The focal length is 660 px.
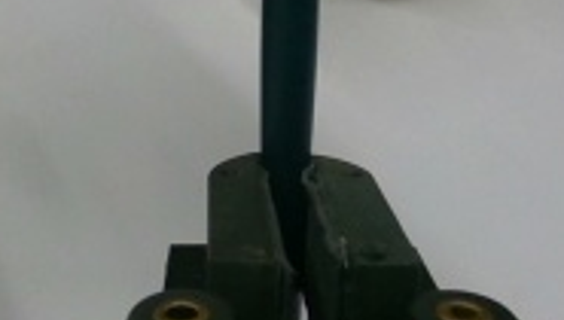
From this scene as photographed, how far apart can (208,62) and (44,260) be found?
11.5cm

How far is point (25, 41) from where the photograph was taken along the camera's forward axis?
28.7 centimetres

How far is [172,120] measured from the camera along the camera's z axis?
25.5 cm

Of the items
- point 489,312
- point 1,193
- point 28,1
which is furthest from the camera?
point 28,1

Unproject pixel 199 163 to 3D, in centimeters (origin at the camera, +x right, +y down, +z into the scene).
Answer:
(-3.0, 0.1, 23.9)

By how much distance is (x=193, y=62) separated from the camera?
0.281 m

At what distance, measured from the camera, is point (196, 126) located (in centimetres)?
25.2

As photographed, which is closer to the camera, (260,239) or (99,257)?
(260,239)

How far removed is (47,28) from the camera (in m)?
0.294

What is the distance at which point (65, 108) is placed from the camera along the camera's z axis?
25.7 cm

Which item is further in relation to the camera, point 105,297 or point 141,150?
point 141,150

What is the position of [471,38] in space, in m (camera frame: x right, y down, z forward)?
(0.082, -0.053, 0.300)

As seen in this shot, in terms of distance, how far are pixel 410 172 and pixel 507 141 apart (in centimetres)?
4.2

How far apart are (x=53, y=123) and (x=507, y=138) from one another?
0.567ft

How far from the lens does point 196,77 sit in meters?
0.273

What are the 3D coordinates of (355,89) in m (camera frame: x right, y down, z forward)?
(0.029, -0.028, 0.272)

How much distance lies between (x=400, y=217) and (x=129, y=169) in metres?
0.096

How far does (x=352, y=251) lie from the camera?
0.075 meters

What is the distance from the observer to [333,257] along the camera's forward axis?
7.5 centimetres

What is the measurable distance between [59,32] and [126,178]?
0.327 ft

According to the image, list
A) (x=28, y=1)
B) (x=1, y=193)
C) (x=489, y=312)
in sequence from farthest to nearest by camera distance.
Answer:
(x=28, y=1) → (x=1, y=193) → (x=489, y=312)

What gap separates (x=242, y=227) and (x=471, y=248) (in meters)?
0.155
